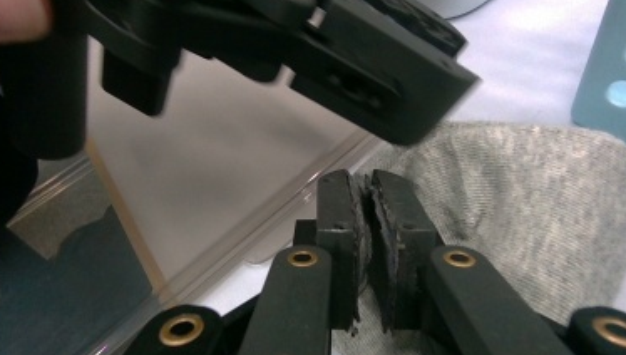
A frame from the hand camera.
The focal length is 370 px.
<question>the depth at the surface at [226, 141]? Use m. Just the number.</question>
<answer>0.172</answer>
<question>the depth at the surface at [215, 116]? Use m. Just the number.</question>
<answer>0.186</answer>
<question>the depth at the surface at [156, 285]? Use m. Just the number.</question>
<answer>0.134</answer>
